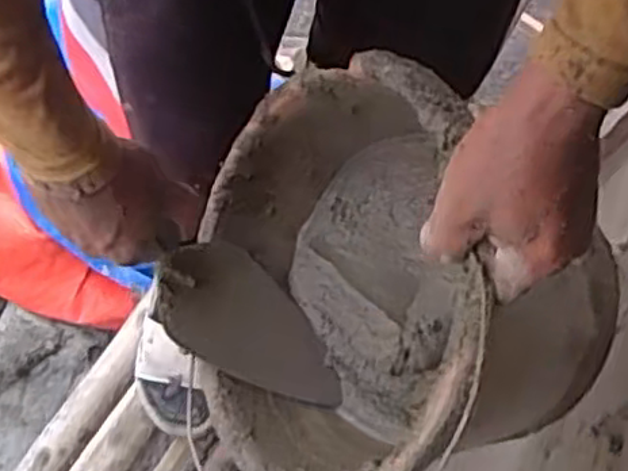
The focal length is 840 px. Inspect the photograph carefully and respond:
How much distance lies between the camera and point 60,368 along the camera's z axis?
7.374 feet

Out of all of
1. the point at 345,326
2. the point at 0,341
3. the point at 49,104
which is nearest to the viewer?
the point at 49,104

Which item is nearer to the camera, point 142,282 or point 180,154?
point 180,154

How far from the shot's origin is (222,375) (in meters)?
0.592

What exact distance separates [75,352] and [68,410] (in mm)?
1285

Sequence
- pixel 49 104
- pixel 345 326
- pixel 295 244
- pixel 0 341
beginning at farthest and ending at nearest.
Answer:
pixel 0 341 → pixel 295 244 → pixel 345 326 → pixel 49 104

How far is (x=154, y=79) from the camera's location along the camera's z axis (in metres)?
0.607

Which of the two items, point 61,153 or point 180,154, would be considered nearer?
point 61,153

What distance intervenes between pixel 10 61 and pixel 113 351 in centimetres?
66.2

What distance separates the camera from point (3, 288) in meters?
1.980

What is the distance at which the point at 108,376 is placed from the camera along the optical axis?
1.024m

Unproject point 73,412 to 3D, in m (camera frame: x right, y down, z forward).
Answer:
(-0.290, 0.213, 1.003)

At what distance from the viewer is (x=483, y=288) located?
0.410 metres

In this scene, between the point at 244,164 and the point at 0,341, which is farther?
the point at 0,341

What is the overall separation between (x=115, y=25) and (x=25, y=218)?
5.021ft

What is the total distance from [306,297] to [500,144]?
0.278m

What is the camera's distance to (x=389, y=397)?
0.598 m

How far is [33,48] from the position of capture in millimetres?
421

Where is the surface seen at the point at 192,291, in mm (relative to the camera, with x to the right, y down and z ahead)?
(-85, 39, 588)

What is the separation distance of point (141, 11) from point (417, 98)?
0.746 ft

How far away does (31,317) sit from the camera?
2.074 meters

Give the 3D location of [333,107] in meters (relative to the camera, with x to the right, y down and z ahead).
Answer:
(0.013, -0.086, 0.573)

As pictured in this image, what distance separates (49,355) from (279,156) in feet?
5.747
